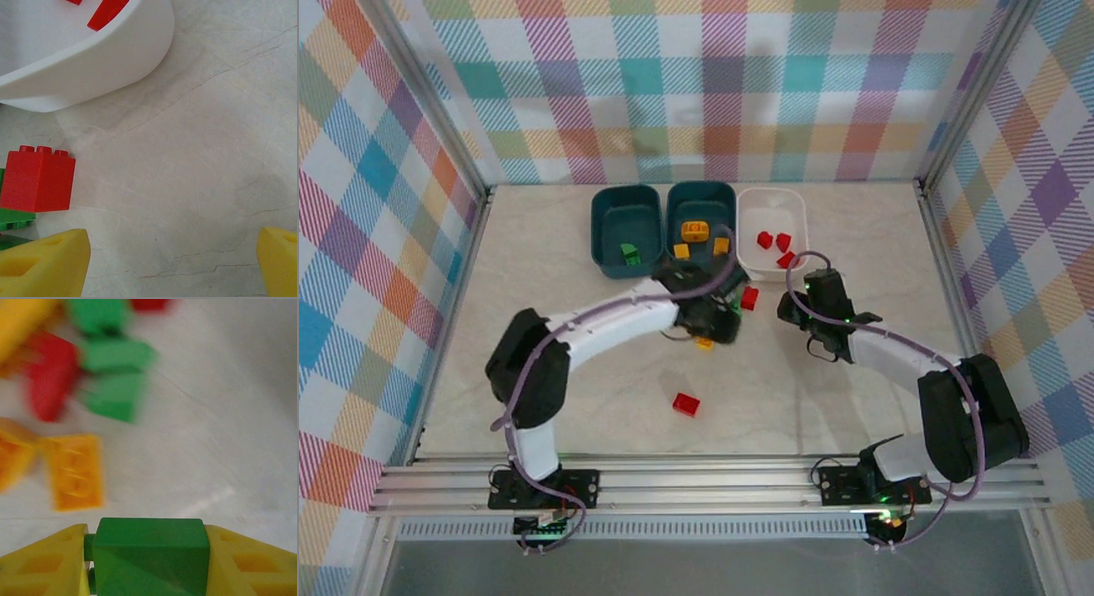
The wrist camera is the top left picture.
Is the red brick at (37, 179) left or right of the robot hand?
left
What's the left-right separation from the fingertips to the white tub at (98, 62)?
left 4.0 centimetres
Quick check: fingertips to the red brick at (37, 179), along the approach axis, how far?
approximately 6.0 centimetres
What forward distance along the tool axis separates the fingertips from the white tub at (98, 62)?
approximately 7.0 centimetres
